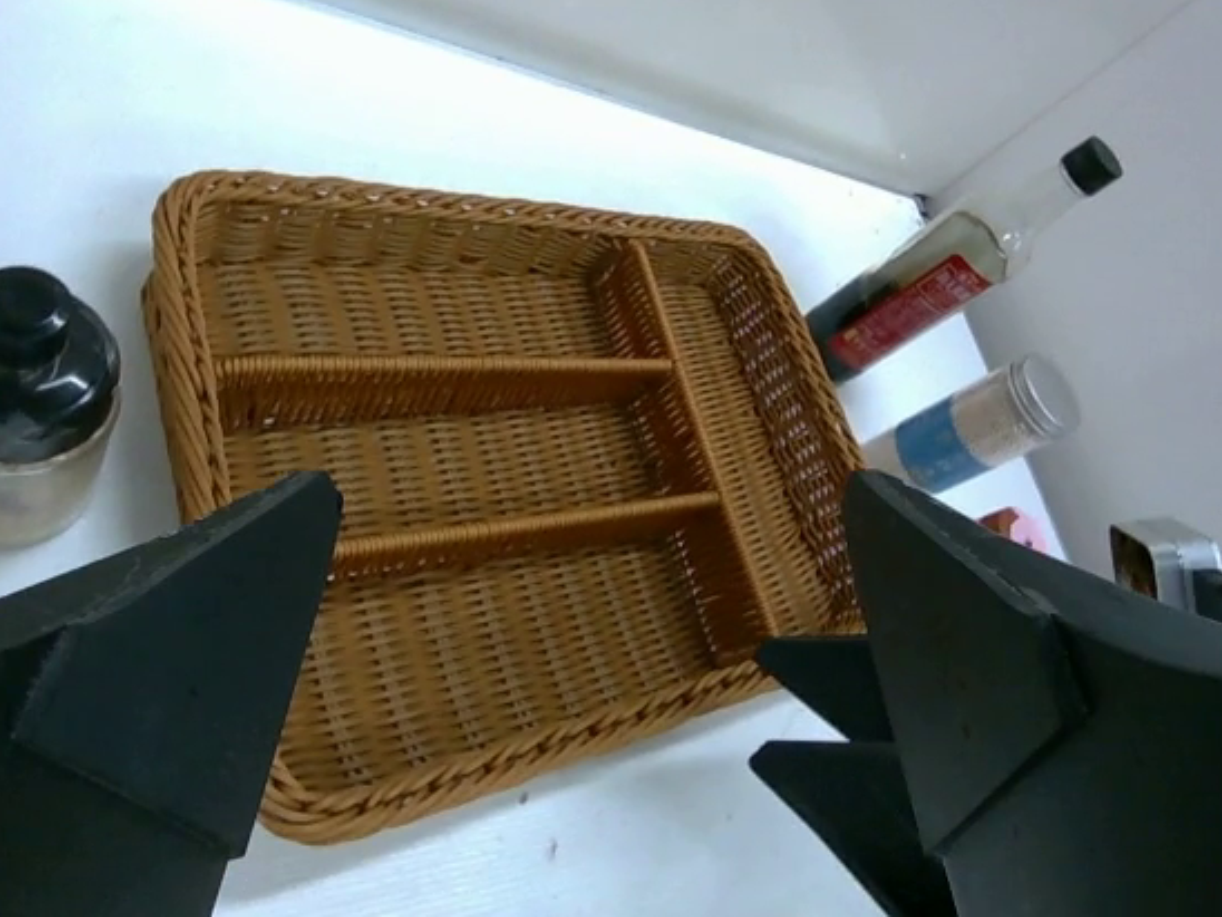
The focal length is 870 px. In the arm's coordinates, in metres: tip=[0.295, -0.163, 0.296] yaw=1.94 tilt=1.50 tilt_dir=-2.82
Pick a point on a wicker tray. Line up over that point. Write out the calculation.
Wicker tray: at (574, 420)
Spot straight below the gripper: (225, 768)
Offset right in the image ≈ 0.149 m
Offset up in the image ≈ 0.208 m
Image right, in the arm's axes = (cos(yaw), sin(yaw)) = (cos(1.94), sin(1.94)) = (-0.361, 0.933)
Image up, in the arm's axes = (-sin(yaw), cos(yaw)) = (-0.933, -0.361)
Move = offset right · image right + offset up · image up = 0.149 · (-0.361, 0.933) + 0.208 · (-0.933, -0.361) = (-0.248, 0.064) m
Goal = tip + move = (0.295, -0.163) + (-0.248, 0.064) = (0.047, -0.099) m
Length of the move = √((-0.248)² + 0.064²) = 0.256 m
Already lined up (within 0.02 m)? 0.256 ≥ 0.02, so no
